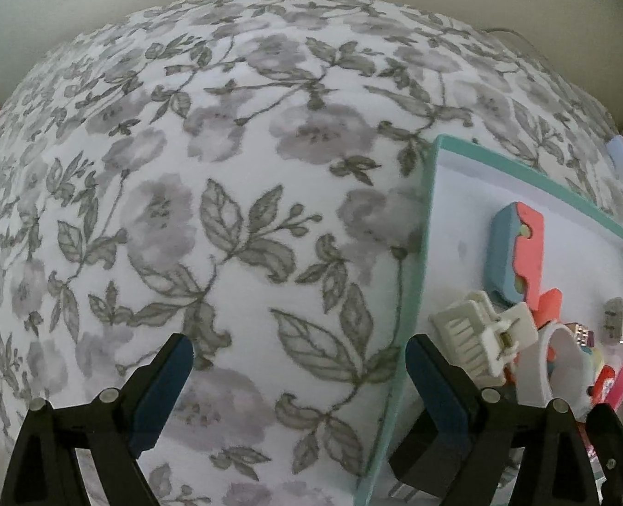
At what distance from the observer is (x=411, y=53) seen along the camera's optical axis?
8.83 inches

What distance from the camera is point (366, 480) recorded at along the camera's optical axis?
0.370 ft

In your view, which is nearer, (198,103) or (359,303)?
(359,303)

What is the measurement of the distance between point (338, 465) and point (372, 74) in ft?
0.971

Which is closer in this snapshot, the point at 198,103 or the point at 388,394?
the point at 388,394

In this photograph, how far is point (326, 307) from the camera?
6.24 inches

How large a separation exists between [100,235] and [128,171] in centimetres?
5.7

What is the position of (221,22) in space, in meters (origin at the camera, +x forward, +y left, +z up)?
(0.253, 0.108, 0.291)

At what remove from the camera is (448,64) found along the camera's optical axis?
0.222 meters

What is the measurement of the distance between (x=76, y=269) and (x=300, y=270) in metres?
0.177

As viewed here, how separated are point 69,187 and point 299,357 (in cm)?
25.4

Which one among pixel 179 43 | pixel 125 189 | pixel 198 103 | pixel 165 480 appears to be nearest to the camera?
pixel 165 480

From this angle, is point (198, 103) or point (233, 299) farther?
point (198, 103)

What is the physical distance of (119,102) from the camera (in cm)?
21.5

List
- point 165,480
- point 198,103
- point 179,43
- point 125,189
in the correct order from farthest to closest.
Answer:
point 179,43 > point 198,103 > point 125,189 > point 165,480

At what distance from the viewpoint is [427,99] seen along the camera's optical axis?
0.667 ft

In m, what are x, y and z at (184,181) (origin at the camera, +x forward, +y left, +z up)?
(0.183, 0.090, 0.052)

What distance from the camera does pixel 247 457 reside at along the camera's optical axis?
0.432ft

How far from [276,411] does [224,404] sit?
1.22 inches

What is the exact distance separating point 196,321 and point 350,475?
13.3 cm

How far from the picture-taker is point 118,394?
2.47 inches

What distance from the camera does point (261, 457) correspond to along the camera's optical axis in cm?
13.2

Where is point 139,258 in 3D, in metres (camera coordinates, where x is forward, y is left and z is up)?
(0.167, 0.117, -0.003)
